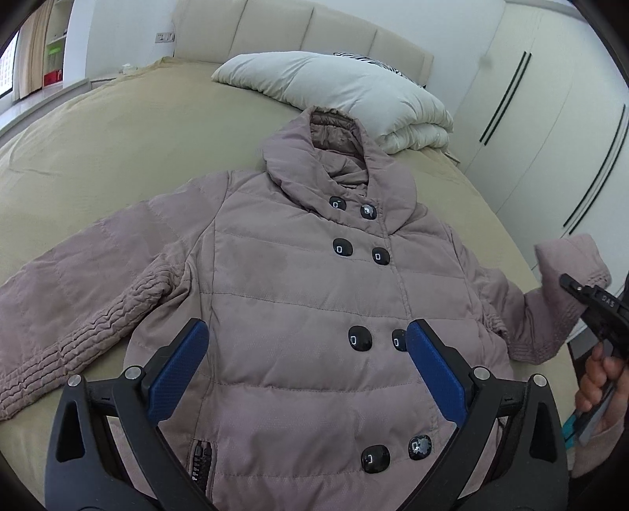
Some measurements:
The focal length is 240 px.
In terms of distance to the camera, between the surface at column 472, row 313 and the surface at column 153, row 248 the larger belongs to the surface at column 472, row 313.
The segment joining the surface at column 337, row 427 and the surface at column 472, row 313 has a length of 29 cm.
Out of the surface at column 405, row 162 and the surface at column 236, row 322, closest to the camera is the surface at column 236, row 322.
